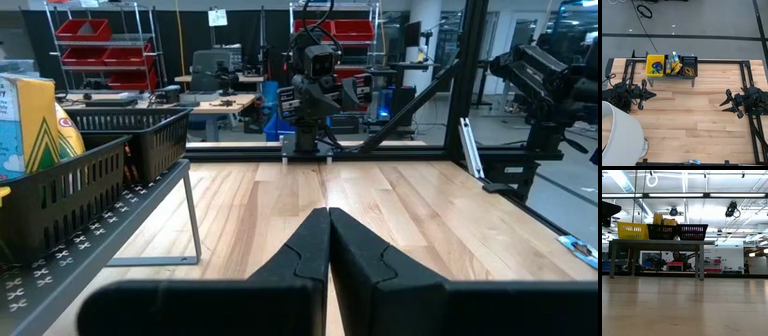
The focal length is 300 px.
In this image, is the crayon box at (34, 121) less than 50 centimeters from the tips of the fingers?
Yes.
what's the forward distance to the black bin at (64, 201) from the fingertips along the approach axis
6 centimeters.
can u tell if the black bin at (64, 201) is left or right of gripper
Left.
